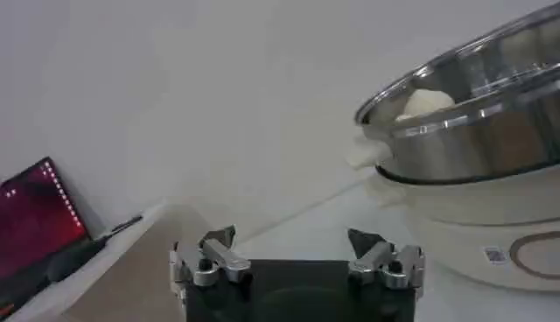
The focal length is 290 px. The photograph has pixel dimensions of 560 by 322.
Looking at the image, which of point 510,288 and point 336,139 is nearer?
point 510,288

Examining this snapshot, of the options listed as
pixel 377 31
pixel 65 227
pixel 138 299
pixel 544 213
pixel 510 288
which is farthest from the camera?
pixel 138 299

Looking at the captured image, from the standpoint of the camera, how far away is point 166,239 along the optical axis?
0.833m

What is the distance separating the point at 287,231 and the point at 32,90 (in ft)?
2.525

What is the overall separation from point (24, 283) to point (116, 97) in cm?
46.5

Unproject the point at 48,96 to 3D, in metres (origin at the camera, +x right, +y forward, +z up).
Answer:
(-0.613, 0.765, 0.174)

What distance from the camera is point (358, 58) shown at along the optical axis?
65.5cm

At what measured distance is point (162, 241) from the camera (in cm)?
83.4

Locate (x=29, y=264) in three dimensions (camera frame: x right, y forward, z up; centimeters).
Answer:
(-71.4, 82.4, -29.5)

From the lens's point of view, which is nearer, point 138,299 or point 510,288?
point 510,288

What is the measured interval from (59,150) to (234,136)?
50.7 cm

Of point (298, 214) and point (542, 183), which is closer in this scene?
point (542, 183)

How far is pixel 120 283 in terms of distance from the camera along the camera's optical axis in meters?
0.879

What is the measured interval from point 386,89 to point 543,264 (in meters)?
0.291

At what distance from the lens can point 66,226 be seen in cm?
80.6

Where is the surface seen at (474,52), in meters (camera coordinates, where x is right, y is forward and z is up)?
(0.292, 0.426, 0.163)

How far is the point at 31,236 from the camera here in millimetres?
821

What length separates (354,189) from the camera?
2.361ft

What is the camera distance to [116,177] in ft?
2.631

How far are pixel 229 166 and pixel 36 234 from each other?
0.599 m

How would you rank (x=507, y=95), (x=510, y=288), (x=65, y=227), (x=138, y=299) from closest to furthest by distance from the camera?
(x=507, y=95), (x=510, y=288), (x=65, y=227), (x=138, y=299)

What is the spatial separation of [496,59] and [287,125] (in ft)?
1.393

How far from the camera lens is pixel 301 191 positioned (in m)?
0.758
